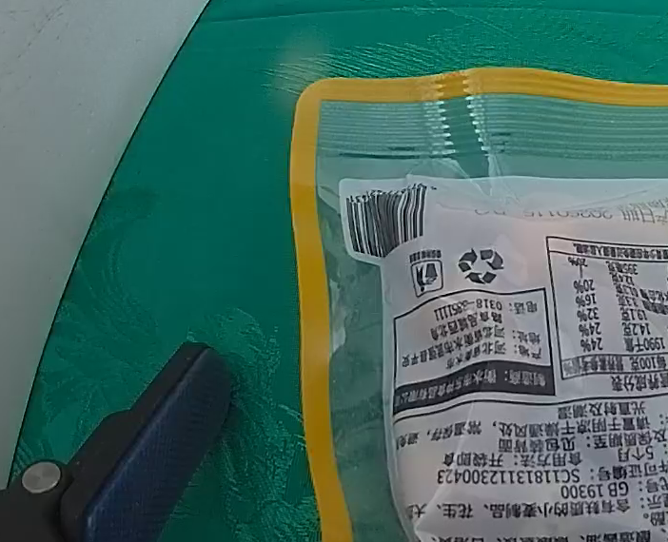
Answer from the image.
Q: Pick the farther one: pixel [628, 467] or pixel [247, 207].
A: Pixel [247, 207] is further.
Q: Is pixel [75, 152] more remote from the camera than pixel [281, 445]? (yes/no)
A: yes
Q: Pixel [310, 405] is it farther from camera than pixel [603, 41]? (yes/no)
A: no
